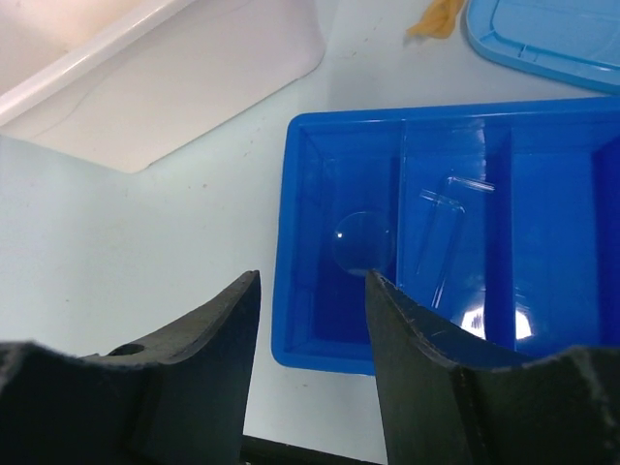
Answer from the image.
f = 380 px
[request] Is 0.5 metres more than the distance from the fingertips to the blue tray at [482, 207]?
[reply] yes
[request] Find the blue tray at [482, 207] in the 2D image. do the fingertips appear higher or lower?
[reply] lower
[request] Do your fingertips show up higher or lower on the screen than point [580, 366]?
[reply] higher
